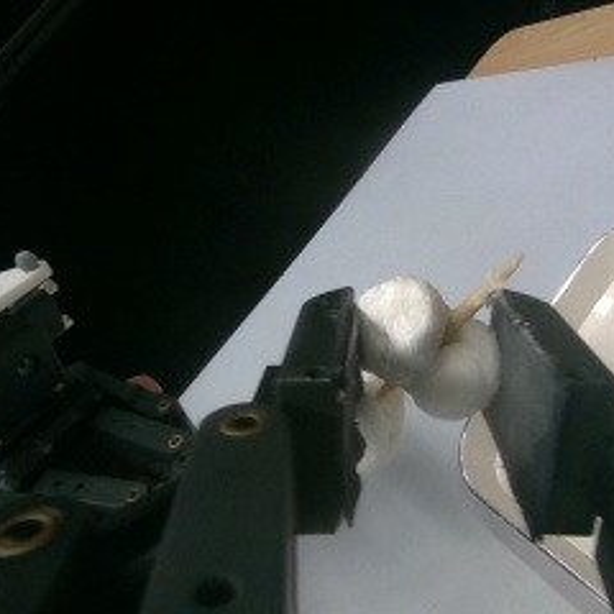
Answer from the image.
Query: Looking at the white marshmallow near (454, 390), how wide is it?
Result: 1.1 centimeters
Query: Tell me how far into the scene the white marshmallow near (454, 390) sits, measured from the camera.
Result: 9.7 centimeters
